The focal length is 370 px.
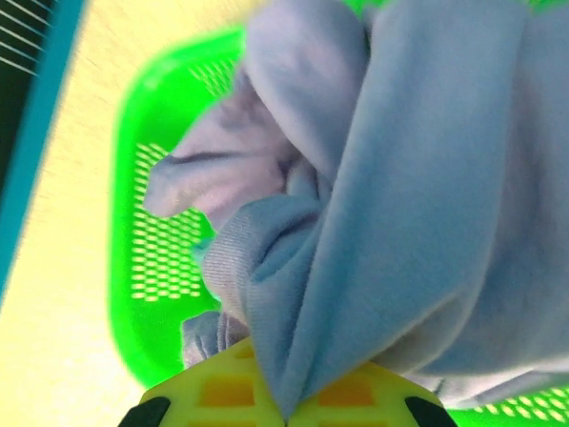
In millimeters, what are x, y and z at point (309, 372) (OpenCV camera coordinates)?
(4, 28, 66)

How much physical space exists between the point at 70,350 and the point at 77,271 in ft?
0.30

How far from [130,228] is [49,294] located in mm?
248

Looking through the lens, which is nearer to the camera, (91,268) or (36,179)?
(91,268)

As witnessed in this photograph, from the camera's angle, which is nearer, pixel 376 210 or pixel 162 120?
pixel 376 210

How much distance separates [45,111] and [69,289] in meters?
0.25

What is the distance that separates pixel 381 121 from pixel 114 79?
1.497 feet

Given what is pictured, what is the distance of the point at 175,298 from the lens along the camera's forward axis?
12.93 inches

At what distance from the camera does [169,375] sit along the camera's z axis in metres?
0.27

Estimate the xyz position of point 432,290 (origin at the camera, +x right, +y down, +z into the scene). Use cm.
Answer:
(3.0, 1.6, 7.5)

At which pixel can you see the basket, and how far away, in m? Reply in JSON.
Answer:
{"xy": [156, 261], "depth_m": 0.318}

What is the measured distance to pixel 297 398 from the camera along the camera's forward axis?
6.1cm

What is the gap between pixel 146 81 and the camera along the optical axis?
0.30m

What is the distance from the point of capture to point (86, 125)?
46.6 cm

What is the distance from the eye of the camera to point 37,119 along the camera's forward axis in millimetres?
511

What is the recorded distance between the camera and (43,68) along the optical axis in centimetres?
51.8

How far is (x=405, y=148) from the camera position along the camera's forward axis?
0.09 meters

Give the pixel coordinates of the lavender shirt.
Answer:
(422, 195)

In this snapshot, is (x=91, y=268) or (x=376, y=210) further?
(x=91, y=268)
